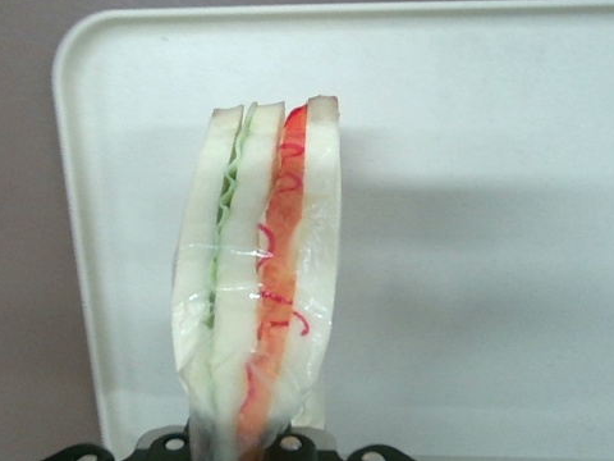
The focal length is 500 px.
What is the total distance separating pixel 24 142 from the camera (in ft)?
0.839

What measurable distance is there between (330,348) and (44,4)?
23.0 centimetres

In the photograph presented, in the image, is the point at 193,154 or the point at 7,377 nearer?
the point at 193,154

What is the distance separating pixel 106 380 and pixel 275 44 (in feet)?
0.693

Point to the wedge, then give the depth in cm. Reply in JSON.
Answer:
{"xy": [260, 292], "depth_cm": 14.2}

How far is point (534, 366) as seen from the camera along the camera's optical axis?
28.0cm

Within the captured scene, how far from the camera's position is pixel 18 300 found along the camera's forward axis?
0.278m

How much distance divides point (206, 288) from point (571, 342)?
0.223 metres

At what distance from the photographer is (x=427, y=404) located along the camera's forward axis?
28.7 cm

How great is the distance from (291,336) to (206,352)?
0.079ft

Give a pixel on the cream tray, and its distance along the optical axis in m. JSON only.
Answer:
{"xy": [539, 254], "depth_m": 0.263}

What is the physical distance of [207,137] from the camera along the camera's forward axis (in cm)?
17.5

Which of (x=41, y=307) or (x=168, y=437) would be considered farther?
(x=41, y=307)

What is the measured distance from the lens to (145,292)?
0.273 metres

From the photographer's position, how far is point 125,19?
238 millimetres

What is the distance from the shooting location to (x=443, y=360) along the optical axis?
279 mm

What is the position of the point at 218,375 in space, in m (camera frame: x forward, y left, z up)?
(0.132, 0.024, -0.039)

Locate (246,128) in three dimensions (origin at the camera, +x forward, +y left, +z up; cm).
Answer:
(17.4, 2.1, 3.6)

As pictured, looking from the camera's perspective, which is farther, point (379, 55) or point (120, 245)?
point (120, 245)
